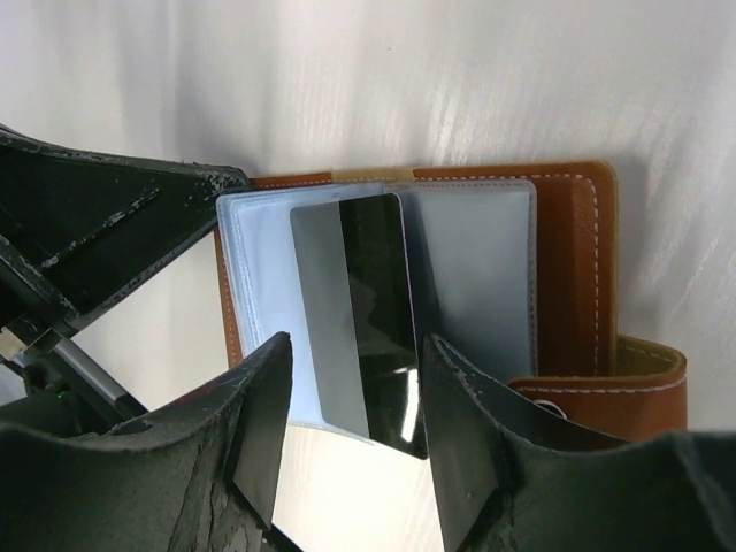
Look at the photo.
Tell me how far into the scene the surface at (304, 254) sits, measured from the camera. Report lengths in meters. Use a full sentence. From where the picture was taken, the surface at (304, 254) is about 0.16 m away.
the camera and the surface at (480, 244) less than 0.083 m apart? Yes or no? no
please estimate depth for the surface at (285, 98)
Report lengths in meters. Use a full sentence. The surface at (285, 98) is at a depth of 0.17 m.
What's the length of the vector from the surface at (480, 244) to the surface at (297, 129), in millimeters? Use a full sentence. Measured in 3D, the distance from the surface at (480, 244) to the surface at (297, 129) is 90 mm.
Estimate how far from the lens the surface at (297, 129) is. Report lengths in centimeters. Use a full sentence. The surface at (297, 129) sits 17 cm from the camera.
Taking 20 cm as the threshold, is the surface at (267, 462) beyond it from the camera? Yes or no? no
